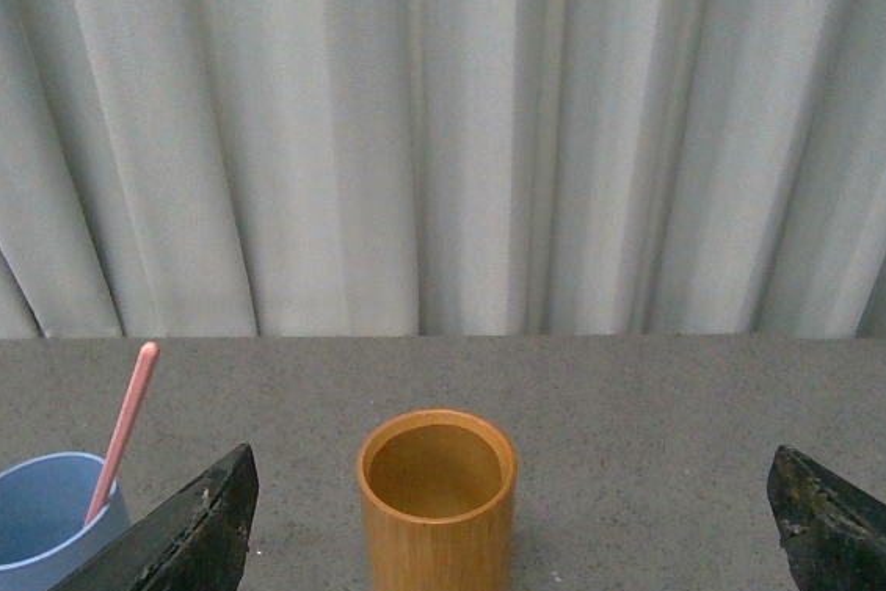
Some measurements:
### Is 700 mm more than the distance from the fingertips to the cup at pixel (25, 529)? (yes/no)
yes

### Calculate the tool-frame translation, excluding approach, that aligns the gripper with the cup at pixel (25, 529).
left by 247 mm and down by 206 mm

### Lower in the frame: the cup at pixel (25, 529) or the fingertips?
the cup at pixel (25, 529)

